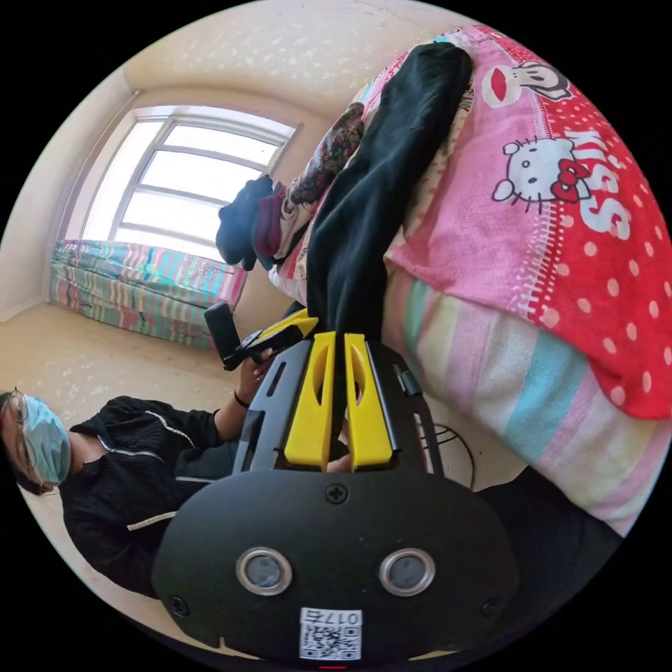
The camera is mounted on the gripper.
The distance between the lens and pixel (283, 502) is 4.1 centimetres.
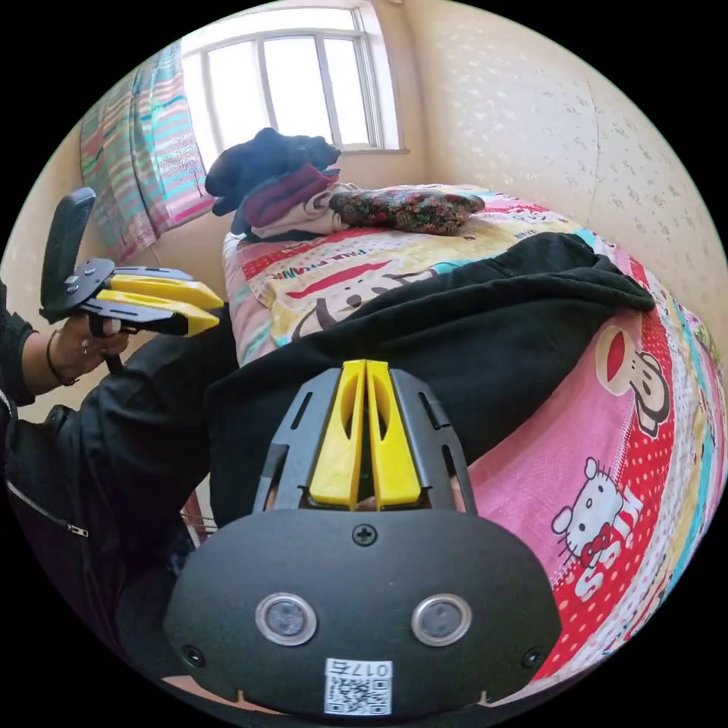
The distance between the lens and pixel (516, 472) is 11.3 centimetres.
